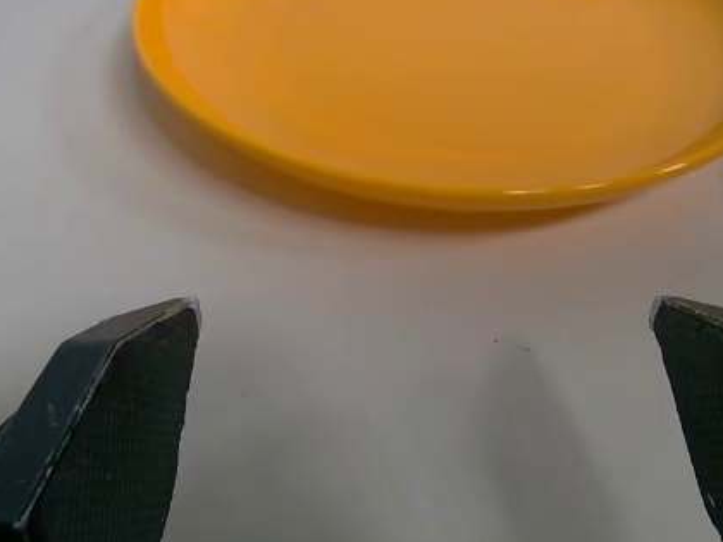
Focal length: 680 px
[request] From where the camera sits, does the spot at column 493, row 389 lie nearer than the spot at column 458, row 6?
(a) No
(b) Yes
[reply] b
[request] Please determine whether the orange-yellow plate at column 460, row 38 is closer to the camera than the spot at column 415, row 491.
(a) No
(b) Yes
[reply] a
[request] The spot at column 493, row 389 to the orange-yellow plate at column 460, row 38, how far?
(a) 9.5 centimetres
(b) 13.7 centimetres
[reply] b
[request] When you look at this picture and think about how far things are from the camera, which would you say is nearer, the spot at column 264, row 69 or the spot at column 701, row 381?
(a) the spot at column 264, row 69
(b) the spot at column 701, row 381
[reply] b
